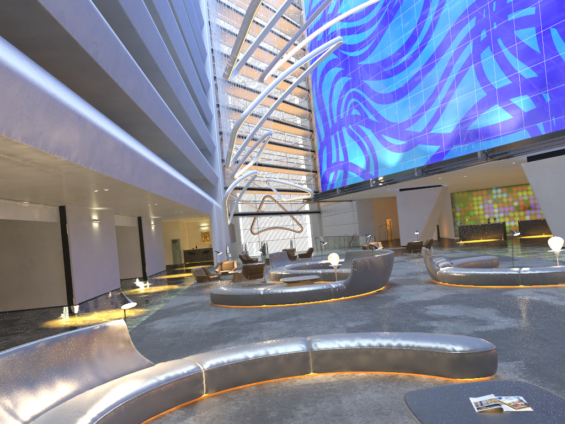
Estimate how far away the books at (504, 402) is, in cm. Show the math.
Edges: (471, 403), (527, 402)
Physical size ≈ 42.0 cm
Size in pixels = √((527 - 471)² + (403 - 402)²) = 56 px
Focal length ≈ 490 px
Distance = focal length · physical size / size in pixels = 490 · 42.0 / 56 = 367.5 cm
